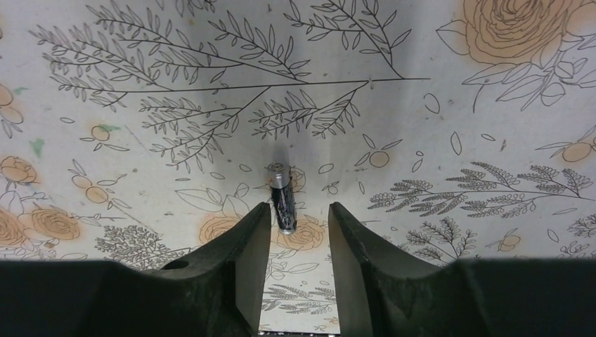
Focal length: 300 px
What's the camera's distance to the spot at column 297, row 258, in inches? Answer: It's about 7.4 in away.
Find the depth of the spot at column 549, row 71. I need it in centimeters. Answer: Close to 11.8 cm.
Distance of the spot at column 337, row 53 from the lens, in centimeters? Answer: 11.7 cm from the camera.
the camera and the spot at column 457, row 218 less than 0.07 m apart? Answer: No
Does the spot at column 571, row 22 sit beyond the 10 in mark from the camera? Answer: No
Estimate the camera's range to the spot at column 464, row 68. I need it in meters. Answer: That's 0.118 m.
